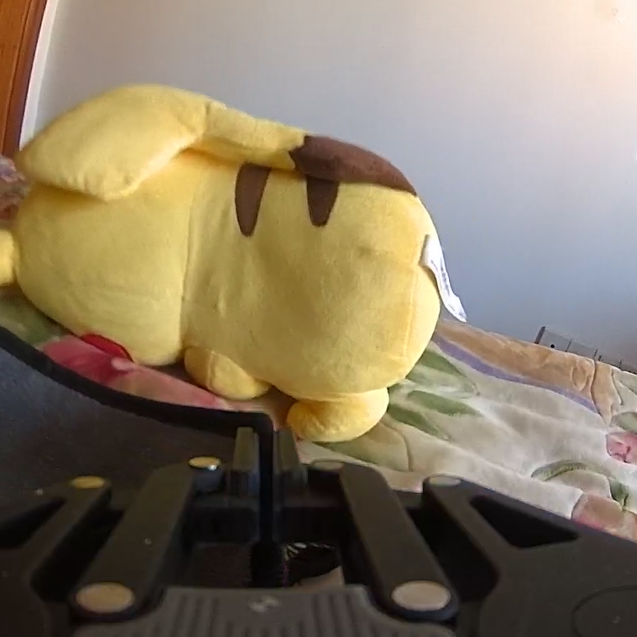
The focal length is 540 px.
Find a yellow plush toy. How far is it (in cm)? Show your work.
Pixel: (236, 245)
Edges: (137, 360), (242, 113)
Apparent size = √((242 - 137)² + (360 - 113)²) = 268 px
Physical size ≈ 21.2 cm
Depth = focal length × physical size / apparent size = 540 × 21.2 / 268 = 42.7 cm
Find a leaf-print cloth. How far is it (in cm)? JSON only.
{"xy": [591, 442], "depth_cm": 47.0}
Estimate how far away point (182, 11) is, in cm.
135.3
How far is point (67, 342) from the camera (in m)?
0.407
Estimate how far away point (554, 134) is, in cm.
112.4
